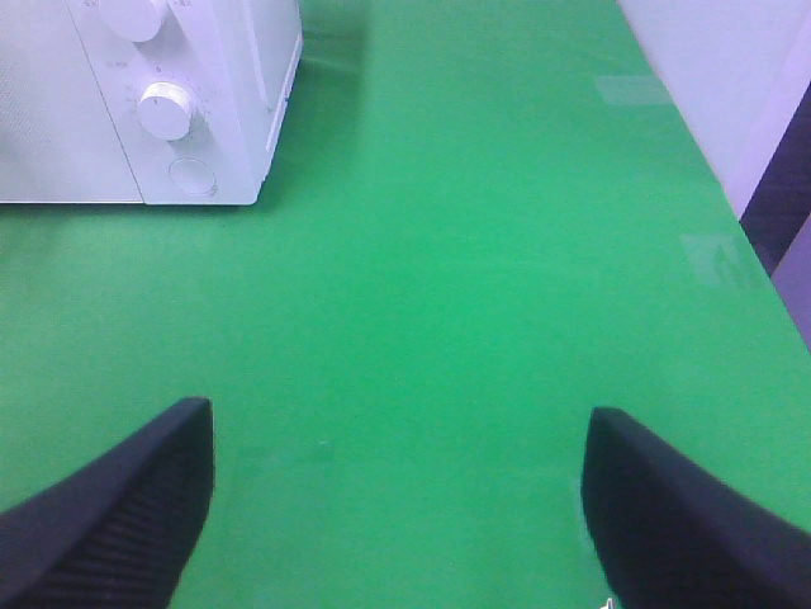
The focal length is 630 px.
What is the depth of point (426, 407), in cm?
39.0
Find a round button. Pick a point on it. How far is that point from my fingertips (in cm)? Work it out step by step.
Where the fingertips would meet: pixel (407, 446), depth ≈ 12.0 cm
Round button: pixel (165, 107), depth ≈ 43.3 cm
Forward = object depth - fingertip depth = 43.3 - 12.0 = 31.3 cm
Right of the fingertips ≈ -16.4 cm
Down from the fingertips ≈ -14.9 cm
Straight-line distance = √(forward² + right² + down²) = √(31.3² + (-16.4)² + (-14.9)²) = 38.3 cm
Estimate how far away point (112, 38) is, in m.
0.407
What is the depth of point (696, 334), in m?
0.423
